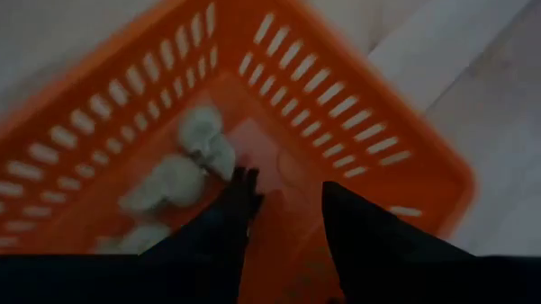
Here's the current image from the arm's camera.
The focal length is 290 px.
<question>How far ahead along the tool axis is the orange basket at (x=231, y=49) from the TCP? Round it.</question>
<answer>Approx. 4 centimeters.</answer>
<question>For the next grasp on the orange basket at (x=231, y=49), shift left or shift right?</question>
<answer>Left.</answer>
